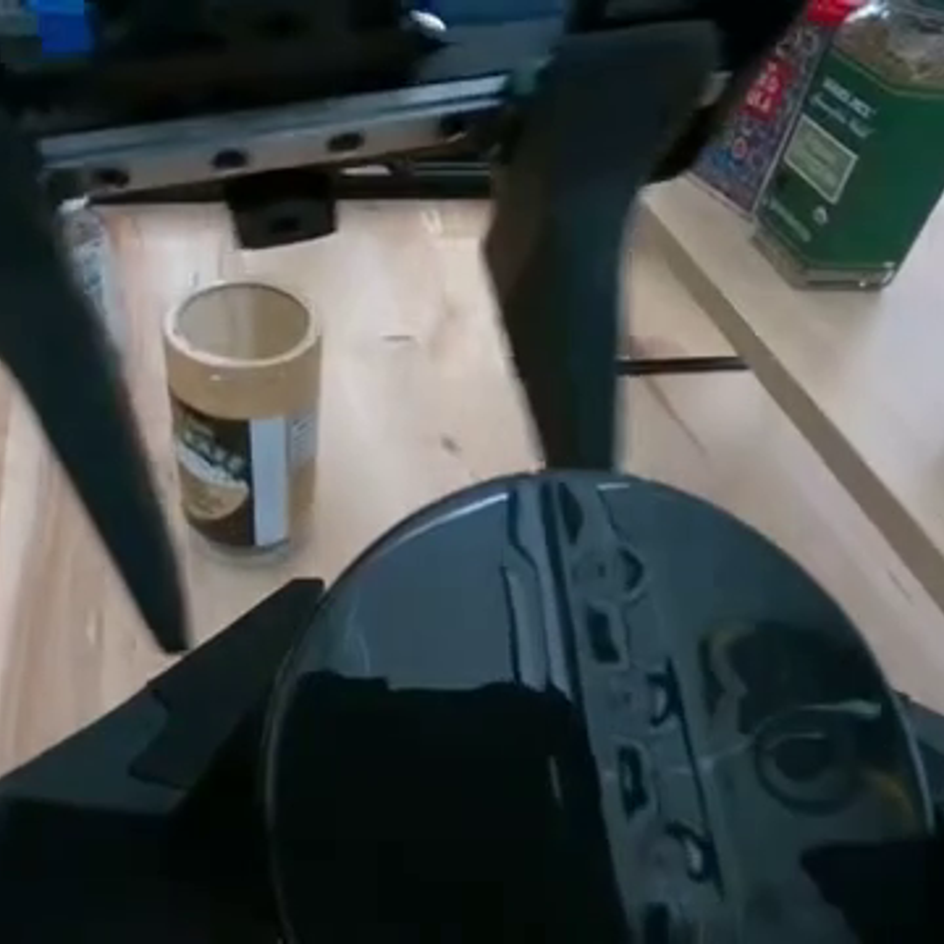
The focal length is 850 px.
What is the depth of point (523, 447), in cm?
45.6
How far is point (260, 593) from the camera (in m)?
0.367
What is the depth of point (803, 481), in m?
0.465
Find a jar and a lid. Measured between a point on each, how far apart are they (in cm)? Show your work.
Jar: pixel (919, 66), depth ≈ 25.9 cm
Lid: pixel (586, 717), depth ≈ 6.1 cm
Offset across the image ≈ 20.0 cm
Depth offset = 25.9 - 6.1 = 19.8 cm
Total distance = √(offset across the image² + depth offset²) = √(20.0² + 19.8²) = 28.1 cm
